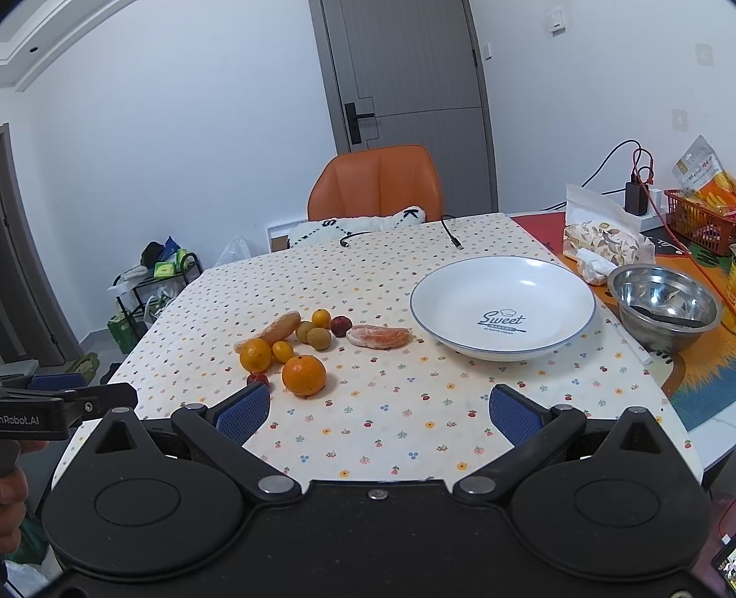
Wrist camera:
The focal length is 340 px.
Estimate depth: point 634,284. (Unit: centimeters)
32.6 cm
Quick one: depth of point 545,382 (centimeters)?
28.3 cm
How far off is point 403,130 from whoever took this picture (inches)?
67.3 in
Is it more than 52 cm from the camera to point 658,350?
no
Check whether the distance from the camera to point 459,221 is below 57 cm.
no
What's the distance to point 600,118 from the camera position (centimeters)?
80.2 cm
